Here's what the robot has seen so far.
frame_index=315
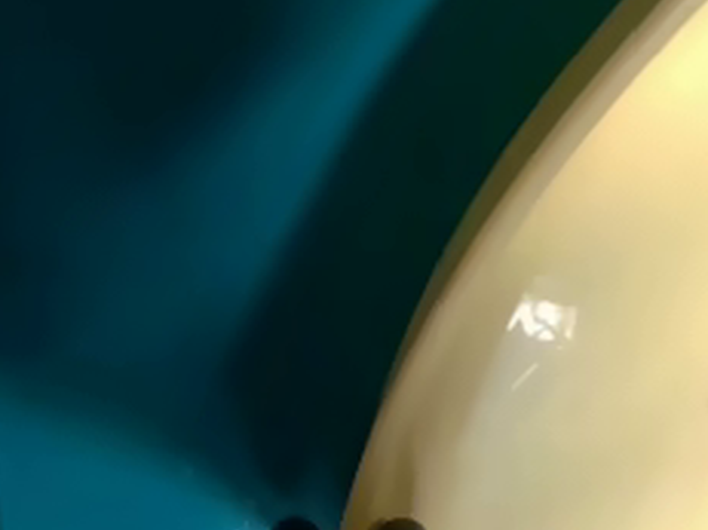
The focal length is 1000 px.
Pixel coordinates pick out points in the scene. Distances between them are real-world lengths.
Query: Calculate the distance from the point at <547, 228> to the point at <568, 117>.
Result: They're about 0.010 m apart.
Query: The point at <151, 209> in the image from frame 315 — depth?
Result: Depth: 0.082 m.
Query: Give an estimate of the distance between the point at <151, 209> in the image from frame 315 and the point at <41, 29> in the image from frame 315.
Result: Best guess: 0.017 m.
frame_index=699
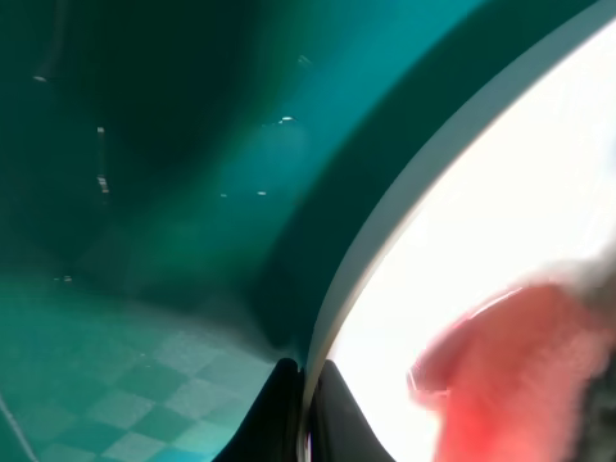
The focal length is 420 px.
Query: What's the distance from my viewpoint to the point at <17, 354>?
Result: It's about 0.084 m away.
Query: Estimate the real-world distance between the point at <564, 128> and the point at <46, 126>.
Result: I'd say 0.095 m.
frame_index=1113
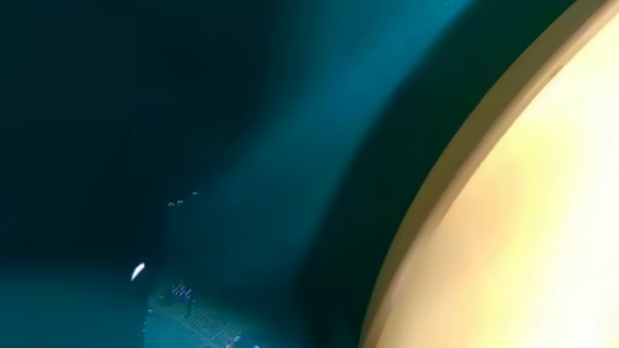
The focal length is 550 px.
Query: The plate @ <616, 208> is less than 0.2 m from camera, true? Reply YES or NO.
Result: YES.
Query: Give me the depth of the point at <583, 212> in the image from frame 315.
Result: Close to 0.084 m.
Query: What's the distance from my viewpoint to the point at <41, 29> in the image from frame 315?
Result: Roughly 0.073 m from the viewpoint.
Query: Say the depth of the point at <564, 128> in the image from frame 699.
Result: Depth: 0.084 m.
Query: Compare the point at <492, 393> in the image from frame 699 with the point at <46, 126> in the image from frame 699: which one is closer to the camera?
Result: The point at <46, 126> in the image from frame 699, it seems.
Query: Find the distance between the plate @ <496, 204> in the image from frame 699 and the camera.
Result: Estimated at 0.091 m.
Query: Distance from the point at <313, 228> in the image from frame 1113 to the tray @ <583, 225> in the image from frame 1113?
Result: My estimate is 0.048 m.
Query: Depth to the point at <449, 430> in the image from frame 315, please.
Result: The point at <449, 430> in the image from frame 315 sits about 0.094 m away.
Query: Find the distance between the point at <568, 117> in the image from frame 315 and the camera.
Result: Somewhere near 0.080 m.
